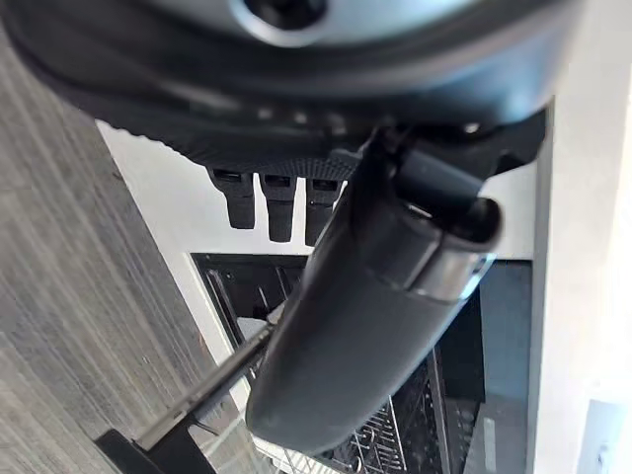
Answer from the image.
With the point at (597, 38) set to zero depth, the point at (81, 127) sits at 0.436 metres.
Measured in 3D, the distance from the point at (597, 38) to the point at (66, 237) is 0.801 metres.
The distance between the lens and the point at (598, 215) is 0.221 metres.
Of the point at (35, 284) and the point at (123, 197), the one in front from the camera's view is the point at (35, 284).
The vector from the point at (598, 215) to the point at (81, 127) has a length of 0.833 metres.
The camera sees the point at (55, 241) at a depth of 0.575 metres.
